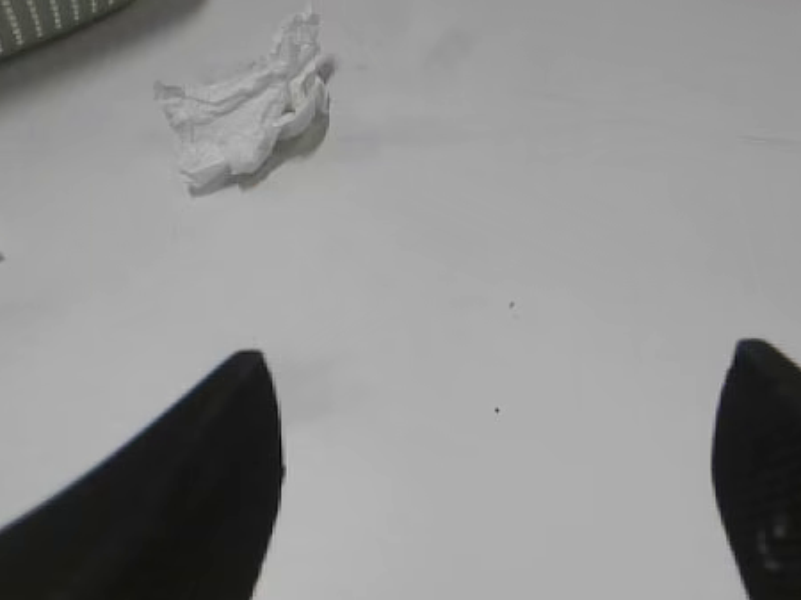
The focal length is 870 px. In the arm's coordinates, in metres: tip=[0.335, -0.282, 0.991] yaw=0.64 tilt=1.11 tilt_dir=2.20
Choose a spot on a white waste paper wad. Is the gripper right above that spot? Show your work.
White waste paper wad: pixel (230, 121)
Where the gripper would land: below the image
Gap right in the image ≈ -0.127 m
Gap up in the image ≈ 0.270 m
Image right, in the arm's axes = (cos(yaw), sin(yaw)) = (cos(0.64), sin(0.64)) = (0.802, 0.597)
Image up, in the arm's axes = (-sin(yaw), cos(yaw)) = (-0.597, 0.802)
Move = gap right * image right + gap up * image up = -0.127 * (0.802, 0.597) + 0.270 * (-0.597, 0.802) = (-0.263, 0.141) m
Goal = tip + move = (0.335, -0.282) + (-0.263, 0.141) = (0.072, -0.141) m
Distance to move = sqrt((-0.263)^2 + 0.141^2) = 0.298 m
Lined up (within 0.02 m)? 0.298 >= 0.02, so no
